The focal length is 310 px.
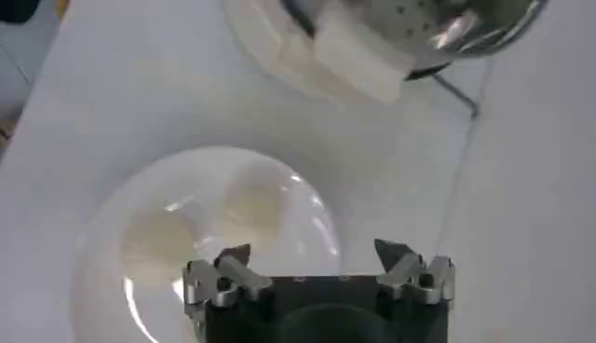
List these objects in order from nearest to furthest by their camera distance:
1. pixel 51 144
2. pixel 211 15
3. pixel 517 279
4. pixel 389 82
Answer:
1. pixel 389 82
2. pixel 51 144
3. pixel 211 15
4. pixel 517 279

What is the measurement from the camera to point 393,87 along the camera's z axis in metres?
0.231

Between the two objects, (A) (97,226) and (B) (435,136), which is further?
(B) (435,136)

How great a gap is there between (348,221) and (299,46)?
264 millimetres

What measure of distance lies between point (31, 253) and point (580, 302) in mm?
784

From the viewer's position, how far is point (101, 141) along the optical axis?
1.048ft

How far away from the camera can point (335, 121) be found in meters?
0.427

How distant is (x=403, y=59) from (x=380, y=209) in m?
0.274

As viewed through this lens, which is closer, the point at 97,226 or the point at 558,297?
the point at 97,226

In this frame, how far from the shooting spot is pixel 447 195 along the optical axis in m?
0.509

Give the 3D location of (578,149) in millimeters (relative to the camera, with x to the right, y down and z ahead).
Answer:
(500, -50, 550)

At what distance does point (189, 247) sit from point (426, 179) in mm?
367

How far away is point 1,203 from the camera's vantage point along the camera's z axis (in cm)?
29.0

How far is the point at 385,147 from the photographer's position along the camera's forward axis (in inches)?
18.18

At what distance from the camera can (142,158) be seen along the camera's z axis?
13.21 inches

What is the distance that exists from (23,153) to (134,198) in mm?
106

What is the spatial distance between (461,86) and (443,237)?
255mm

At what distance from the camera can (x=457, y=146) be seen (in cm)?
51.5

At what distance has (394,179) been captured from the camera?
0.471m

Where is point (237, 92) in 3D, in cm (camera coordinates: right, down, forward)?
(-7.8, -10.2, 37.2)

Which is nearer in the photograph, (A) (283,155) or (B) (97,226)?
(B) (97,226)

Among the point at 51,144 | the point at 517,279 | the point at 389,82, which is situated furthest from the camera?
the point at 517,279

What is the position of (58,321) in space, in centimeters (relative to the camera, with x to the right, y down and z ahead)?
(-24.6, 14.5, 30.8)
